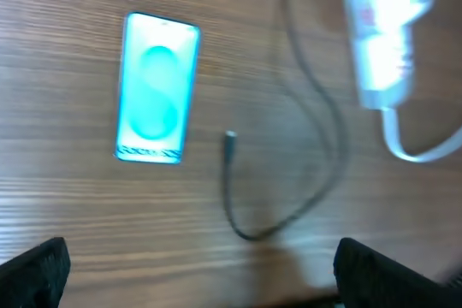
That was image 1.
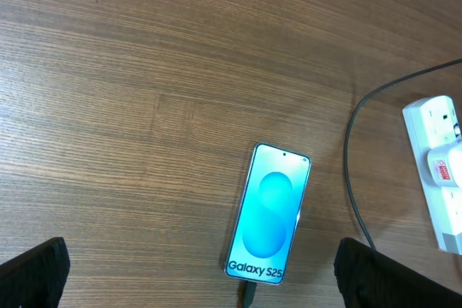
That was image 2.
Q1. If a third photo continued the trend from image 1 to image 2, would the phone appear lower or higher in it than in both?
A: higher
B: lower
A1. B

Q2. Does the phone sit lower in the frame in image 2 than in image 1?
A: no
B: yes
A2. B

